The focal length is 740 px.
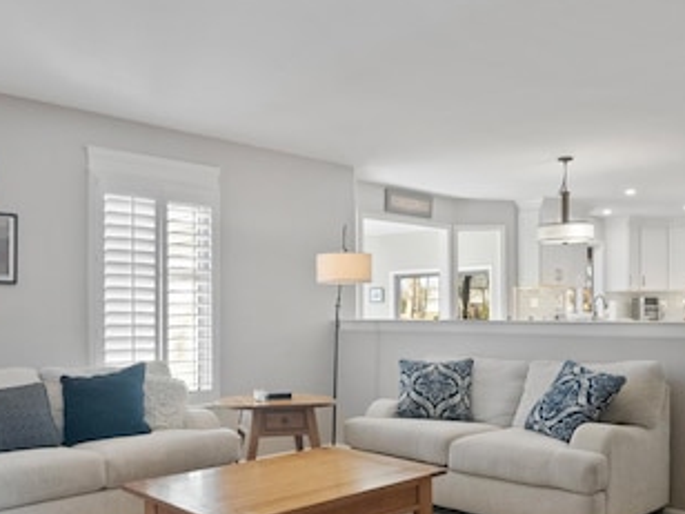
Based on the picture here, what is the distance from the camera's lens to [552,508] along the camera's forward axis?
363 centimetres

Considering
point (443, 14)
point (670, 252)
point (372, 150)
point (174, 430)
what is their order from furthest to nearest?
point (670, 252) → point (372, 150) → point (174, 430) → point (443, 14)

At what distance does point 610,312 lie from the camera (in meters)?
10.2

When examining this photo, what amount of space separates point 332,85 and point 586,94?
151 centimetres

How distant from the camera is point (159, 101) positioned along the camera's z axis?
4542 millimetres

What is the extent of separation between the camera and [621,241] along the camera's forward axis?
9.87m

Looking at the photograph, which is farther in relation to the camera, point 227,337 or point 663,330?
point 227,337

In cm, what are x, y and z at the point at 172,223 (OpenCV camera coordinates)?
(-119, -23, 513)

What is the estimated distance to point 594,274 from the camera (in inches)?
389

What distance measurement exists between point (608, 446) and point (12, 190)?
359 centimetres

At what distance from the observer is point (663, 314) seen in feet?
33.9

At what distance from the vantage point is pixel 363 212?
7.18m

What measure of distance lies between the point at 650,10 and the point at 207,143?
3114mm

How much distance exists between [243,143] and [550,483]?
3.34 metres

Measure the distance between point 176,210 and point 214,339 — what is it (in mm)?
963

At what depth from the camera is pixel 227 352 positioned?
546 cm

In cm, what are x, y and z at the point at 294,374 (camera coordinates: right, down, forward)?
(-39, 96, 595)

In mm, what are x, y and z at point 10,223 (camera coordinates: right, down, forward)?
(-1974, -197, 4305)

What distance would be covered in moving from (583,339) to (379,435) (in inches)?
56.7

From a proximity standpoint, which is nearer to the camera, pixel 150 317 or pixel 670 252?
pixel 150 317

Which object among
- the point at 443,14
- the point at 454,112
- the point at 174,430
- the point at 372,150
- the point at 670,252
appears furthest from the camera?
the point at 670,252

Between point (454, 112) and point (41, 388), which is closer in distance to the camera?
point (41, 388)

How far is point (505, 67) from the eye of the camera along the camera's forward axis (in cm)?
409
